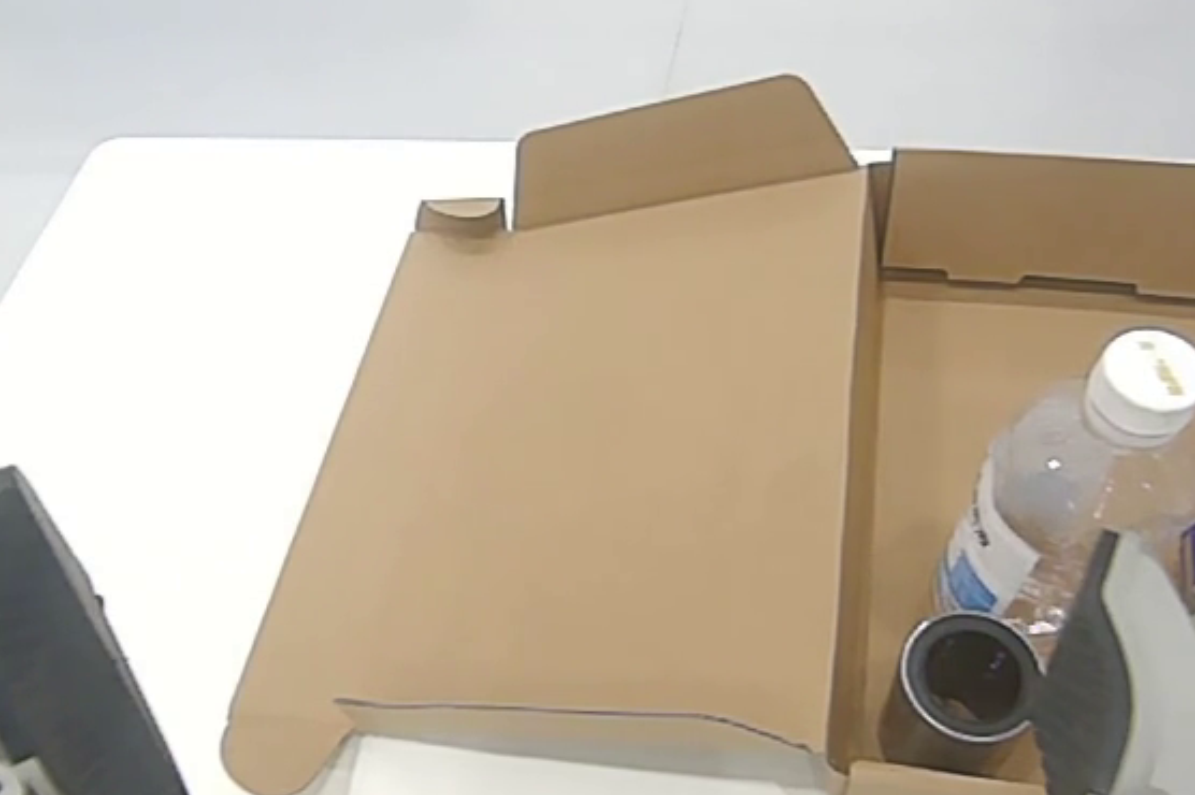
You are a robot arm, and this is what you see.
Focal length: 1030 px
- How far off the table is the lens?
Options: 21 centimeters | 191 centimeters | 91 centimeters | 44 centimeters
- 44 centimeters
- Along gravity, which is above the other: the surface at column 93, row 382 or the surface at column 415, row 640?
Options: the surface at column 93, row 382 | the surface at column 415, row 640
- the surface at column 415, row 640
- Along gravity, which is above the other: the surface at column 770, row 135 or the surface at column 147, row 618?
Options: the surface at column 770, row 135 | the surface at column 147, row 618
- the surface at column 770, row 135
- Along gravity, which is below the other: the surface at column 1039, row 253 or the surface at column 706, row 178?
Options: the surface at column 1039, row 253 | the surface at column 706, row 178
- the surface at column 1039, row 253
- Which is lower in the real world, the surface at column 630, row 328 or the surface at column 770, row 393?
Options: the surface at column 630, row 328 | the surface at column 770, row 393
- the surface at column 630, row 328
